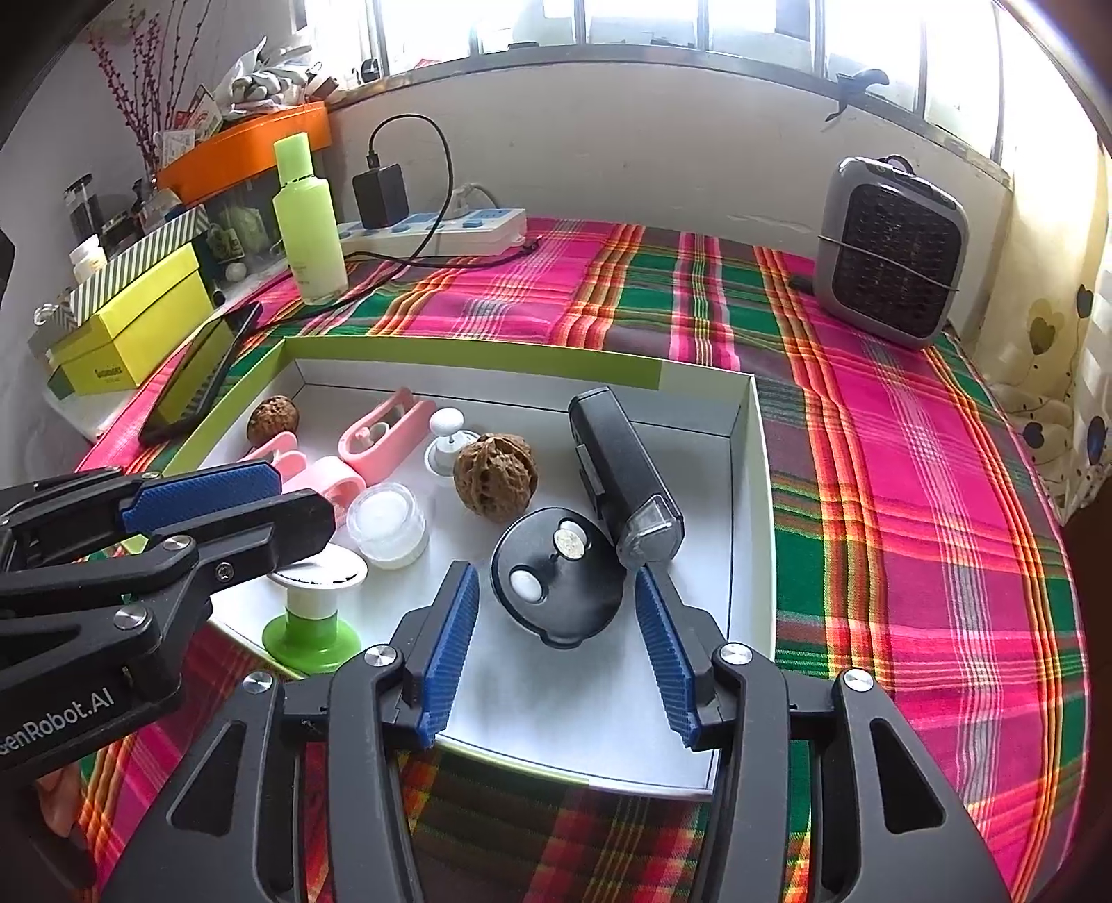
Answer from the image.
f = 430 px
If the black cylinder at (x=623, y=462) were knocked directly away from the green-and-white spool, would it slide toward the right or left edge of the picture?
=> Right.
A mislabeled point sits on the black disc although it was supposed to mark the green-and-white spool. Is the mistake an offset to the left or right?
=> Right.
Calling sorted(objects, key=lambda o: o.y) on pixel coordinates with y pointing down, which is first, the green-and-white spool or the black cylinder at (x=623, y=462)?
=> The black cylinder.
